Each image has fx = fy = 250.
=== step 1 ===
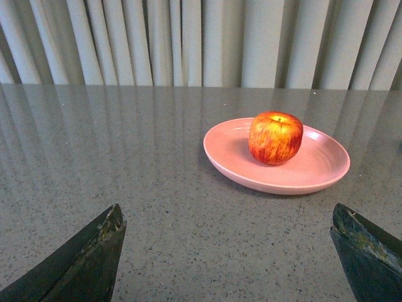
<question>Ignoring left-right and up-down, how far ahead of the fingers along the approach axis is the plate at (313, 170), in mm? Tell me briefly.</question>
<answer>Still 204 millimeters.</answer>
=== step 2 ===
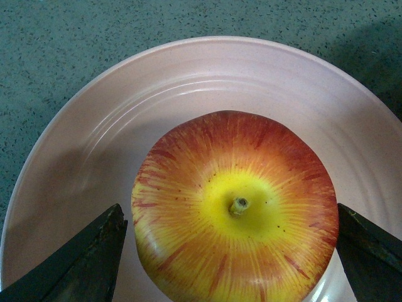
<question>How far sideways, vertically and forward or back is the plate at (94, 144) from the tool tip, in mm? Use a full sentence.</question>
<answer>Move the gripper 68 millimeters to the left, 5 millimeters up and 46 millimeters forward.</answer>
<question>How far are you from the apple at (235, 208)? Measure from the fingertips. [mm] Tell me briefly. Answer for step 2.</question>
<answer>About 29 millimeters straight-line.</answer>
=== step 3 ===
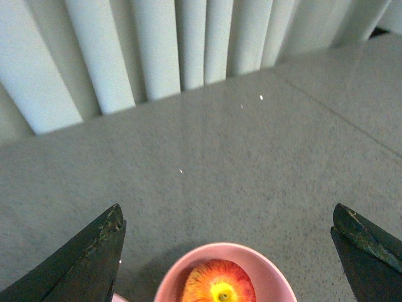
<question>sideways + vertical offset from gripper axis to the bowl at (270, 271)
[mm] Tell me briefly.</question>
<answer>Translate 57 millimeters to the right and 145 millimeters down.</answer>
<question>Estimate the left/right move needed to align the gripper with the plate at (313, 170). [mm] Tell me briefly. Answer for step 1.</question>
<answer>Roughly 144 millimeters to the right.</answer>
